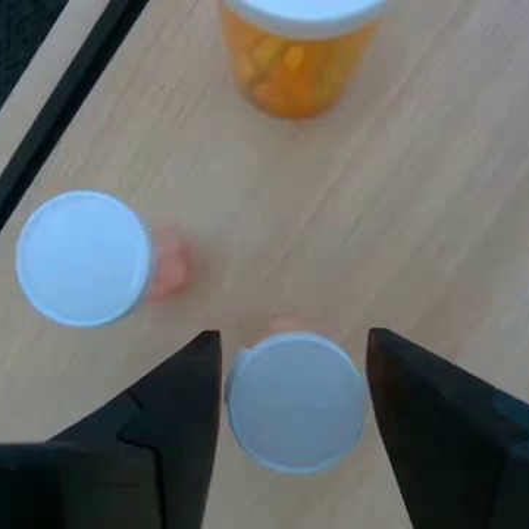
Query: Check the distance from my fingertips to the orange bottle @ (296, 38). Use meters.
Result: Estimated at 0.066 m.
